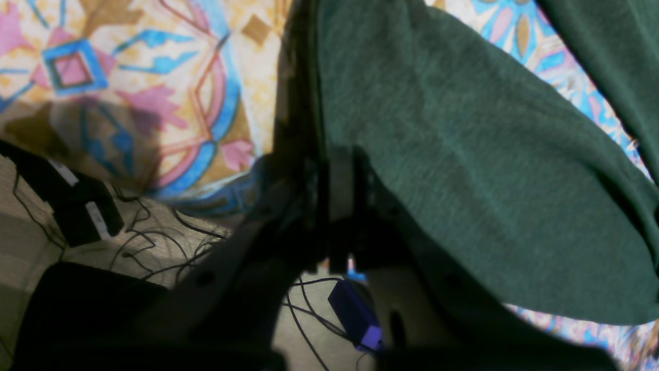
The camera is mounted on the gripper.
Looking at this photo, what's the depth of point (103, 12)? 0.083 m
Depth to point (459, 191), please. 0.133 m
I'd like the distance from the camera to point (243, 59). 0.098 m
Farther one, point (197, 6) or point (156, 275)? point (156, 275)
What is the distance between the camera and point (523, 191)? 0.155 m
What's the z-distance of point (190, 291) from the camera? 0.062 m
